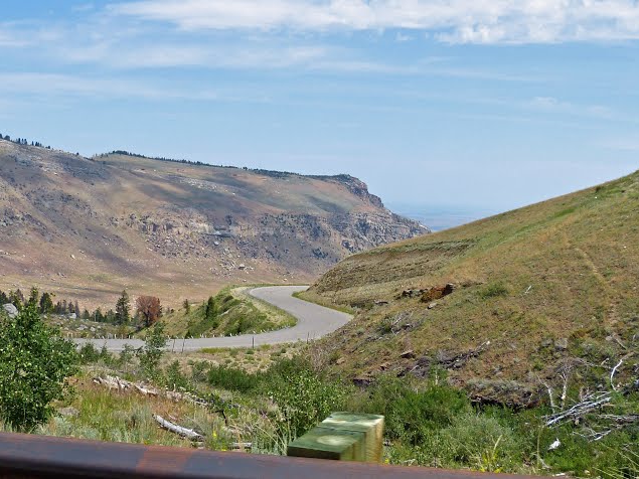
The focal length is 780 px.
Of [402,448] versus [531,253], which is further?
[531,253]

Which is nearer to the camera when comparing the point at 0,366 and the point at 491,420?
the point at 0,366

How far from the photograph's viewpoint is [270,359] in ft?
110

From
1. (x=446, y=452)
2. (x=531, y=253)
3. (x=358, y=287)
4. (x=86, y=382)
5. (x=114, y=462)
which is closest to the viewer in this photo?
(x=114, y=462)

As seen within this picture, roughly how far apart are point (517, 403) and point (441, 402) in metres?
2.58

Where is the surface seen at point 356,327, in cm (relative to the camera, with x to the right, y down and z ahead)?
(151, 357, 3156)

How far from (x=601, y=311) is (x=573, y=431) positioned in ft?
25.8

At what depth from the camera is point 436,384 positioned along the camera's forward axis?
19385mm

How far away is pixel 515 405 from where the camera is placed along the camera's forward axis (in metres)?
17.8

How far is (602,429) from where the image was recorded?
15.0 metres

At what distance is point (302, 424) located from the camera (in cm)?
848

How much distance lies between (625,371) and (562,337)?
3214mm

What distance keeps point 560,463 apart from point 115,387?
292 inches

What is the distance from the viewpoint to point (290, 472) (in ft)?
7.26

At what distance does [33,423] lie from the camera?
7.57 m

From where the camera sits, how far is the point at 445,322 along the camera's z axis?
25960 mm

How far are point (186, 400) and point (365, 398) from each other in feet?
22.0

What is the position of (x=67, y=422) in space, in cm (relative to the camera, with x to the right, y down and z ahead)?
(-256, 186, 793)

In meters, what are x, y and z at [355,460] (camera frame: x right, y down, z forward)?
(0.13, 0.82, 2.89)

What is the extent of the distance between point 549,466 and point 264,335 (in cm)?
3236

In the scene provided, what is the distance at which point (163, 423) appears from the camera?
846 cm

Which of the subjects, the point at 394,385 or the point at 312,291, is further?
the point at 312,291

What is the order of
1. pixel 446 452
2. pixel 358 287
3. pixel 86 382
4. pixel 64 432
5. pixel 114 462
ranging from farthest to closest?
pixel 358 287 > pixel 86 382 > pixel 446 452 > pixel 64 432 > pixel 114 462
